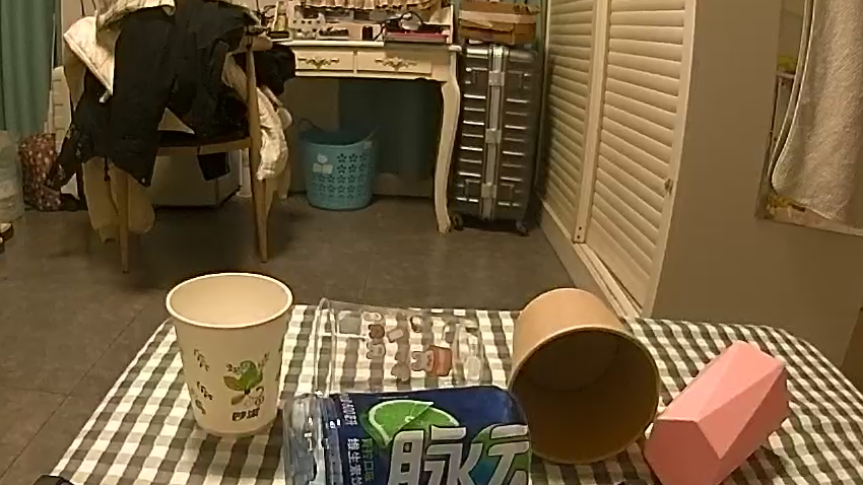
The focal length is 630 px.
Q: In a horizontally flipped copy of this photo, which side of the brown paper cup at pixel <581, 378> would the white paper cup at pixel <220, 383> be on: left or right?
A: Right
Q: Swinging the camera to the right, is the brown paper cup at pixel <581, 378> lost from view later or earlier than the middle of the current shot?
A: Later
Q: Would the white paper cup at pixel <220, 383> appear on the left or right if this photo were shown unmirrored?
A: Left
